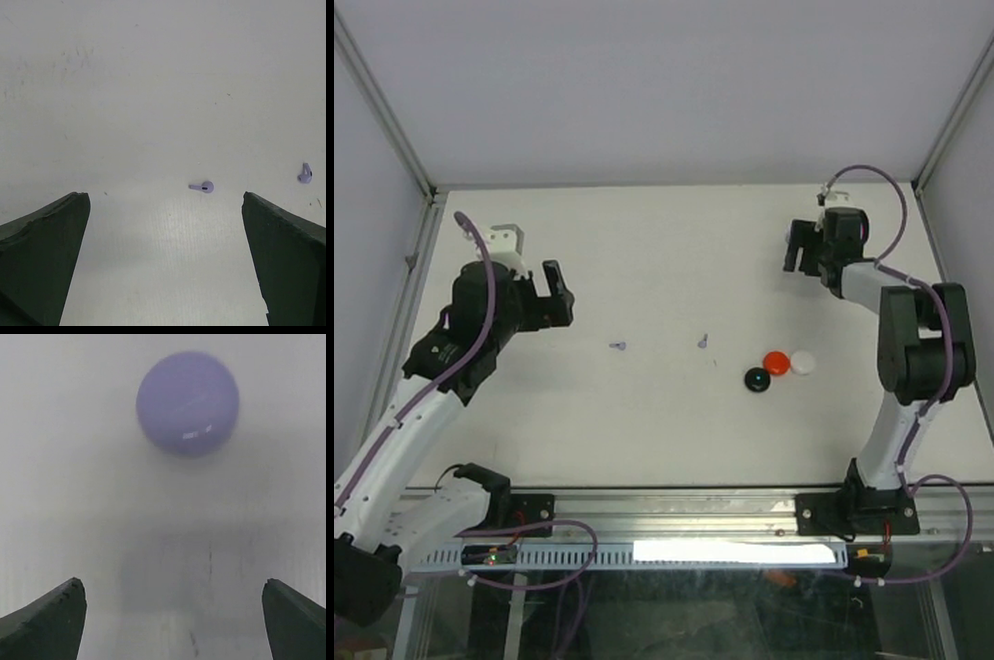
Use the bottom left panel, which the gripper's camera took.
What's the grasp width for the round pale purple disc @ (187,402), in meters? 0.051
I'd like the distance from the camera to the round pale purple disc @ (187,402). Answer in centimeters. 17.4
